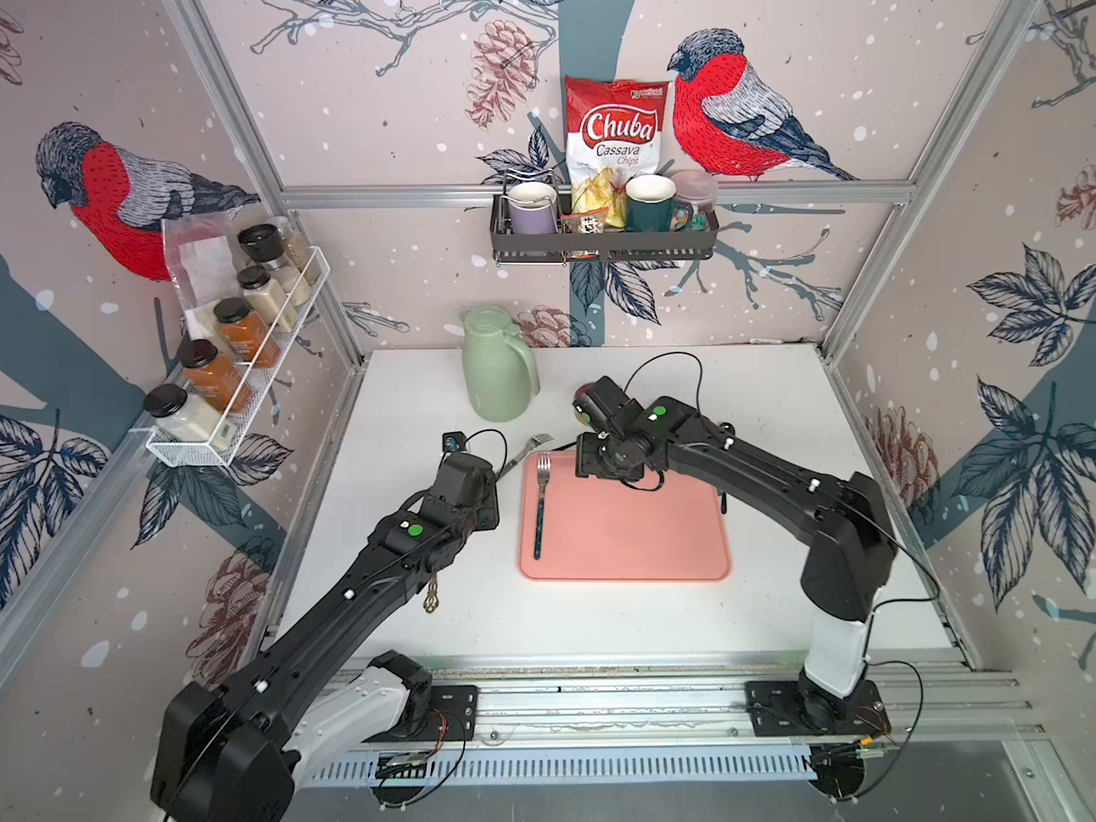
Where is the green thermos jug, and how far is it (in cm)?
(499, 364), 96.7 cm
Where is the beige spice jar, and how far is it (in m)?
(265, 295), 0.770 m
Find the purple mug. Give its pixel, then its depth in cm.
(531, 205), 81.0 cm
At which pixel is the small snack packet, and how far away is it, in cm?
(594, 221), 85.9 cm
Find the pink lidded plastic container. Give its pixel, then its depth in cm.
(700, 189), 86.1 cm
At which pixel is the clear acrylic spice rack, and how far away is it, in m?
(210, 438), 0.632 m
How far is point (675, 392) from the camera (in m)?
1.171
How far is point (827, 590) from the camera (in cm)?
49.9
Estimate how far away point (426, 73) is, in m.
0.821
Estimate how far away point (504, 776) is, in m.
0.699
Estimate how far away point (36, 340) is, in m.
0.537
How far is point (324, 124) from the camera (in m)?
0.863
